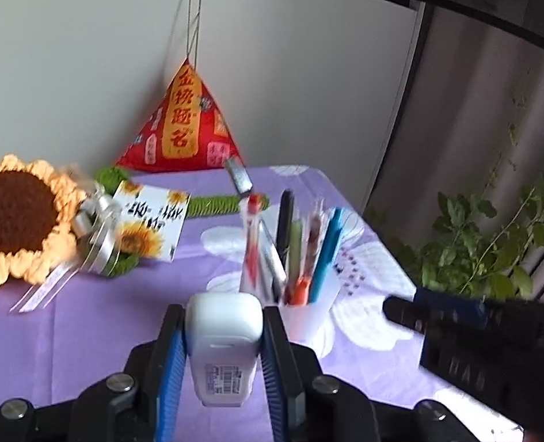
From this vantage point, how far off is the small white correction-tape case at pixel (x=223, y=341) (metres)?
0.105
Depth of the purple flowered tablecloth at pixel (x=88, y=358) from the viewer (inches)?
10.2
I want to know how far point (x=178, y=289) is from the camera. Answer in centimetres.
34.3
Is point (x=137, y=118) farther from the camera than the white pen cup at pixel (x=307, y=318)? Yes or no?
Yes.
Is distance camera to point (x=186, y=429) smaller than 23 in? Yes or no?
Yes.
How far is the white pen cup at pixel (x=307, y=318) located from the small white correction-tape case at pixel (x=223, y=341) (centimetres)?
15.3
